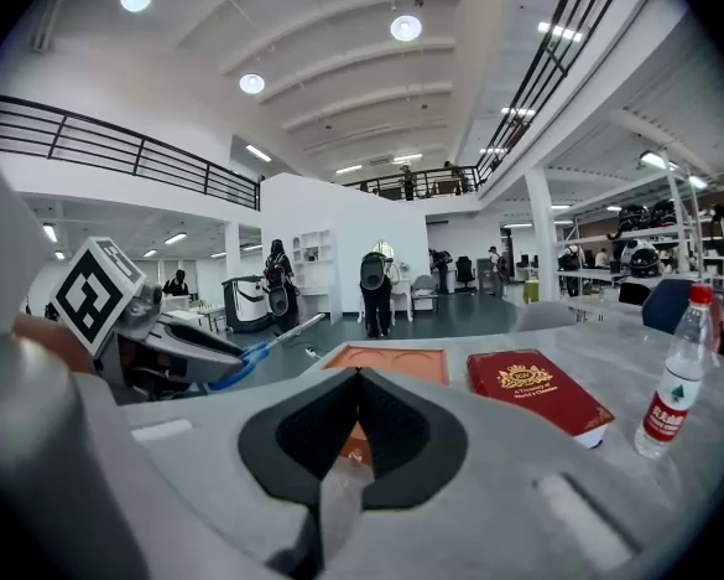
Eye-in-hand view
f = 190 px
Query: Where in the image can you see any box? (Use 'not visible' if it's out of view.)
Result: (387, 364)
